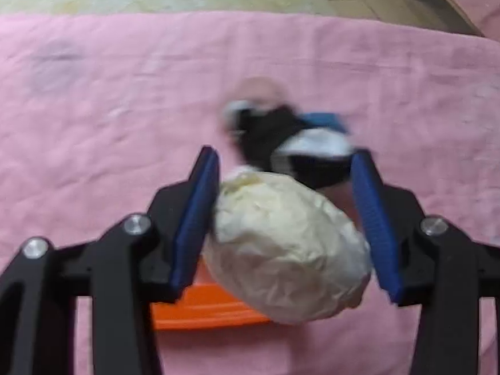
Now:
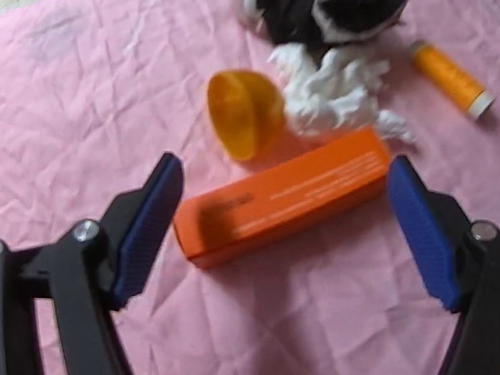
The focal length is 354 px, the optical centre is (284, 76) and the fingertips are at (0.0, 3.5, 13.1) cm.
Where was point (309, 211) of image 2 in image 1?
[210, 325]
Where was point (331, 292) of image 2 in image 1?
out of view
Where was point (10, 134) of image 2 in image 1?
out of view
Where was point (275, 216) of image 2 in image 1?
[187, 321]
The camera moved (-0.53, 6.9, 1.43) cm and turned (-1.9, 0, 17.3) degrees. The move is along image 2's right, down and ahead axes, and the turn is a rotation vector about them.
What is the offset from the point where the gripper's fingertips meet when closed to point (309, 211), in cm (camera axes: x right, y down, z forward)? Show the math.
Same point in image 1: (210, 325)
Lens distortion: too large to triangulate
Depth ≈ 12.5 cm
Right of the camera ≈ 0.9 cm
Down from the camera ≈ 5.0 cm
Offset = (right, down, depth) - fingertips = (0.9, 5.0, 12.5) - (0.0, 3.5, 13.1) = (0.9, 1.5, -0.6) cm
Between the fingers? maybe
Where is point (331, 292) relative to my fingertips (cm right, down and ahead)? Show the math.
Same point in image 1: out of view, so can't triangulate
Depth ≈ 12.4 cm
Right of the camera ≈ 1.9 cm
Down from the camera ≈ 8.9 cm
Offset = (right, down, depth) - fingertips = (1.9, 8.9, 12.4) - (0.0, 3.5, 13.1) = (1.9, 5.4, -0.7) cm
Between the fingers? no
